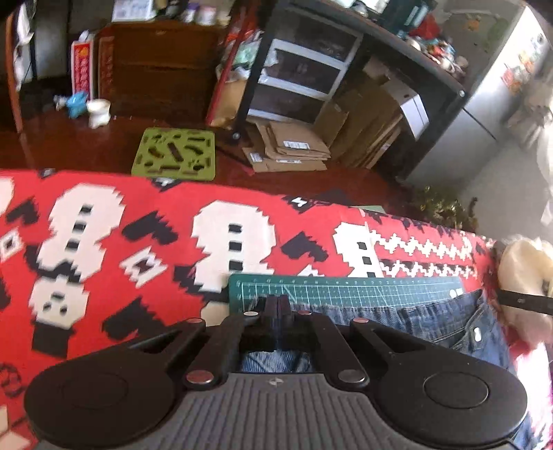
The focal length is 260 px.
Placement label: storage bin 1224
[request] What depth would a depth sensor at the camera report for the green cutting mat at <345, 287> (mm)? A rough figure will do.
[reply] 214 mm
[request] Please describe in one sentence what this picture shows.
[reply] The picture shows a black gripper above blue denim fabric and a green mat on a red patterned cloth, with a wooden cabinet, flattened cardboard and a dark desk in the background.
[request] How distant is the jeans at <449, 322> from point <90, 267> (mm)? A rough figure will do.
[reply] 337 mm
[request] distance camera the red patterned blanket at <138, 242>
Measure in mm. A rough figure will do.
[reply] 174 mm
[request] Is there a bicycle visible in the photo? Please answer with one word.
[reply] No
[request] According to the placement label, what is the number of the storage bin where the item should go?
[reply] The item should go in storage bin 1224.
